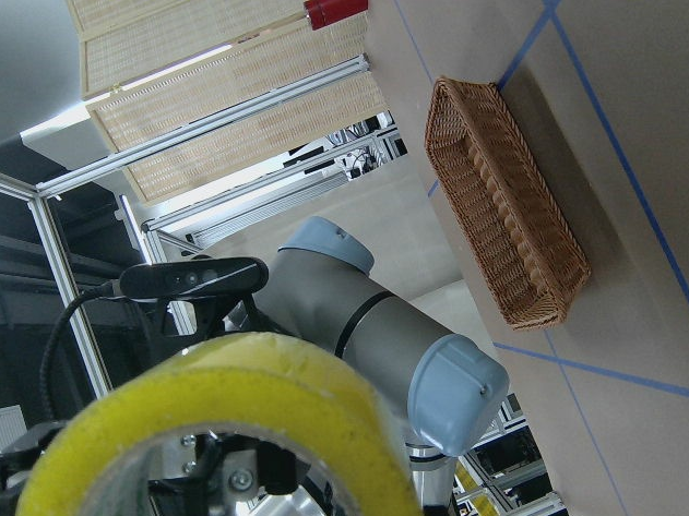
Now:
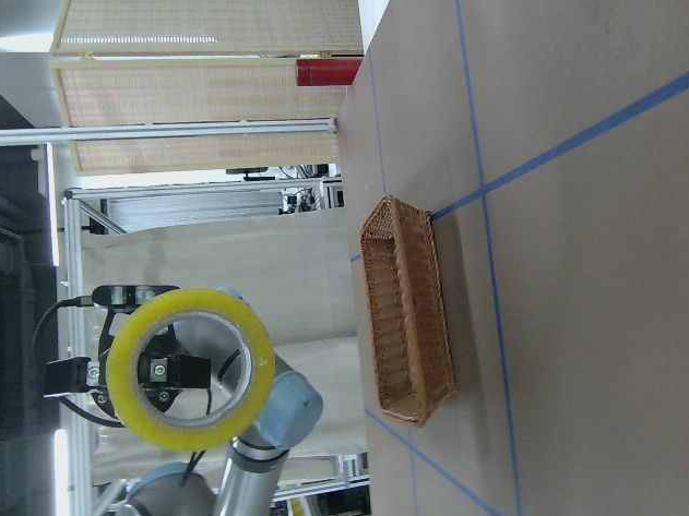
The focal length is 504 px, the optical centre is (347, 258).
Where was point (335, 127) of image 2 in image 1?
[367, 62]
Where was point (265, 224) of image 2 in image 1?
[334, 196]
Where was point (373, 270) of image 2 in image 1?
[452, 181]
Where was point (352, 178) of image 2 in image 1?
[401, 105]
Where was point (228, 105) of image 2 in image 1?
[259, 89]
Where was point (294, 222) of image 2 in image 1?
[361, 185]
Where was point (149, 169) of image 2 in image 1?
[207, 180]
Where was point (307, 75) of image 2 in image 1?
[320, 15]
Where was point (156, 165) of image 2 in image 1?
[213, 173]
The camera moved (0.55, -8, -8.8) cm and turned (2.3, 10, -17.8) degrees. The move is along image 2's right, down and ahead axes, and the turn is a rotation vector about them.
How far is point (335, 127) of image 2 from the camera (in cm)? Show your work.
Same point in image 1: (367, 62)
Lens distortion: small
Without the rotation = (367, 62) rotated by (-2.3, -10, 17.8) degrees = (336, 87)
Parallax in y = 87 − 127 = -40 px
Pixels from centre = 87 − 258 = -171 px
Depth = (focal length × move down − pixels from centre × move ahead) / parallax = (504 × (-8) − (-171) × (-8.8)) / (-40) = (-4032 − 1504.8) / (-40) = -5536.8 / (-40) = 138.4 cm
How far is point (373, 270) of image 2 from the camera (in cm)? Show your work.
Same point in image 1: (452, 181)
Lens distortion: small
Without the rotation = (452, 181) rotated by (-2.3, -10, 17.8) degrees = (378, 224)
Parallax in y = 224 − 270 = -46 px
Pixels from centre = 224 − 258 = -34 px
Depth = (focal length × move down − pixels from centre × move ahead) / parallax = (504 × (-8) − (-34) × (-8.8)) / (-46) = (-4032 − 299.2) / (-46) = -4331.2 / (-46) = 94.2 cm
